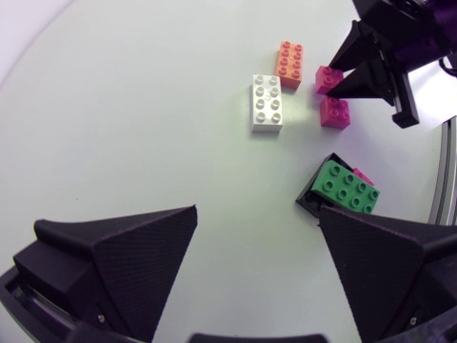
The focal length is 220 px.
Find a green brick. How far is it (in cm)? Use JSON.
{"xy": [339, 186], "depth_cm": 18.6}
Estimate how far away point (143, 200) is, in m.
0.200
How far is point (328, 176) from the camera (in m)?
0.187
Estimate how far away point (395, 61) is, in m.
0.159
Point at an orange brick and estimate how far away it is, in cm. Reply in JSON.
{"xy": [288, 67], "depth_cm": 24.6}
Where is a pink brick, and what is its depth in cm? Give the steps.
Pixel: (333, 106)
Edge pixels: (335, 99), (335, 128)
Size in pixels = 128 - 99 = 29 px
True size ≈ 3.4 cm
Depth = focal length * true size / size in pixels = 220 * 3.4 / 29 = 25.8 cm
